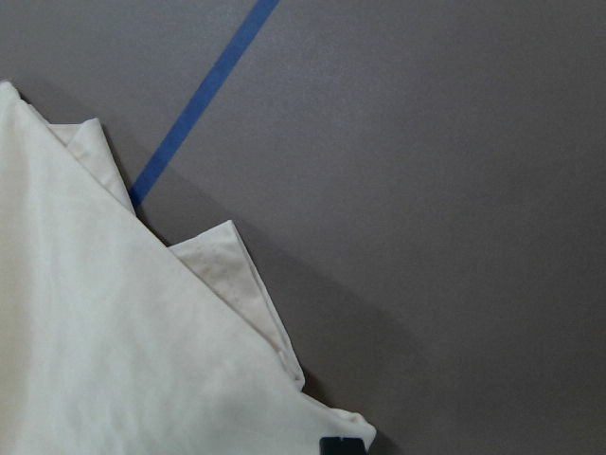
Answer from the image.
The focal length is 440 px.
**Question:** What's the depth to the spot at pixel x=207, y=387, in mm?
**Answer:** 173 mm or so.

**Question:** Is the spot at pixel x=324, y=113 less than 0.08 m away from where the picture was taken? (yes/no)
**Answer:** No.

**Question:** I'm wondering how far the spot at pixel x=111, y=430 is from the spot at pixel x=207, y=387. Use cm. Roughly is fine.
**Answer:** That's roughly 5 cm.

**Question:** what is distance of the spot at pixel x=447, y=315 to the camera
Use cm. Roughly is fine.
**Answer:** Its depth is about 17 cm.

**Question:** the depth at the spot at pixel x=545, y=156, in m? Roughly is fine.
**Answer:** Looks like 0.17 m.

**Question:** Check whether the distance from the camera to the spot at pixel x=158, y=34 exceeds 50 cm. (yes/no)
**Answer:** No.

